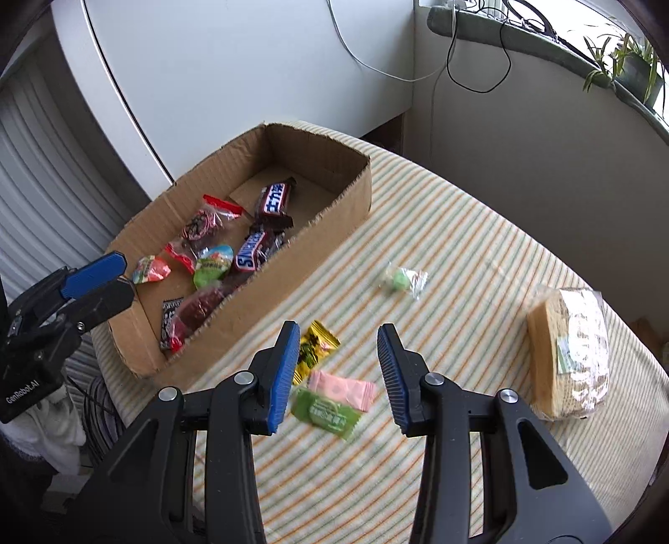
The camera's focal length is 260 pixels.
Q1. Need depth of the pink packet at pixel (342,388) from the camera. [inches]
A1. approximately 6.8 inches

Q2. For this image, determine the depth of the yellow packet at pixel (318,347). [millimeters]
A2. approximately 184 millimeters

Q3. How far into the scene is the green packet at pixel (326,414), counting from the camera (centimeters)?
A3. approximately 15.8 centimeters

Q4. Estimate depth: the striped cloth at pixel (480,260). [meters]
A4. approximately 0.215 meters

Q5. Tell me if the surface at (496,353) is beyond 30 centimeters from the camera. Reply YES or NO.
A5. NO

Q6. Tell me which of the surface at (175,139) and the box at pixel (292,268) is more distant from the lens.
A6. the surface at (175,139)

